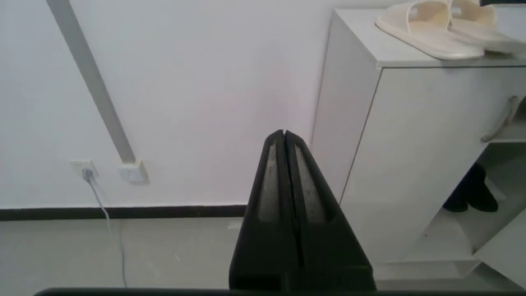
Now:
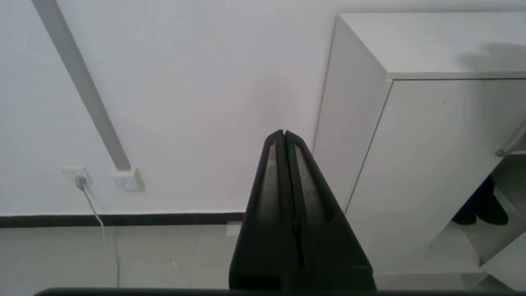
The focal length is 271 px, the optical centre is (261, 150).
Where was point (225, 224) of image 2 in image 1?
[227, 217]
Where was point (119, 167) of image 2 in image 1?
[124, 159]
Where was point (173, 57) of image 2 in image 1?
[177, 53]
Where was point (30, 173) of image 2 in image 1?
[39, 166]
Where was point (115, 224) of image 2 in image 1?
[120, 217]
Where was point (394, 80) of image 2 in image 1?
[383, 68]
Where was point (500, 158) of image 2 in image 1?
[485, 144]
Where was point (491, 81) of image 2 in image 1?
[473, 70]
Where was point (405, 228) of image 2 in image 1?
[399, 213]
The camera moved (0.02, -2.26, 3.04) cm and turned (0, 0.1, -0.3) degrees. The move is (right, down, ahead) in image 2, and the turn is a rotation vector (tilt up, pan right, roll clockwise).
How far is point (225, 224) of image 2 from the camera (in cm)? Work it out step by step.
Match in image 1: (227, 217)
Lens distortion: small
Corrected for the turn = (227, 217) rotated by (0, -0.1, 0.3) degrees = (226, 217)
Parallax in y = 217 - 224 = -7 px, too small to triangulate
Depth by eye ≈ 102.3 cm
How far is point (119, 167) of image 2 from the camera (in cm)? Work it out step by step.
Match in image 1: (124, 159)
Lens distortion: small
Corrected for the turn = (124, 159) rotated by (0, -0.1, 0.3) degrees = (123, 158)
Parallax in y = 158 - 167 = -9 px, too small to triangulate
Depth by eye ≈ 79.2 cm
